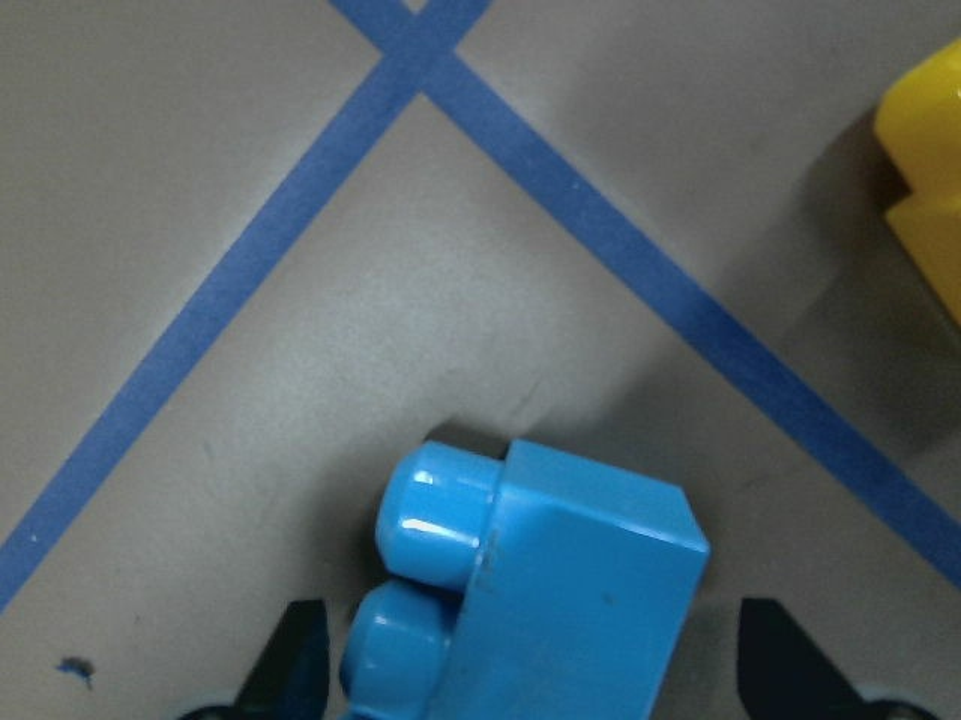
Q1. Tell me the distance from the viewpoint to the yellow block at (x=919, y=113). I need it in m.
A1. 0.114 m

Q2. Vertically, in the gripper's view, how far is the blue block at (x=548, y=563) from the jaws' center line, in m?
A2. up 0.027 m

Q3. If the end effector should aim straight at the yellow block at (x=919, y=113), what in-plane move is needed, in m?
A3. right 0.059 m, up 0.103 m

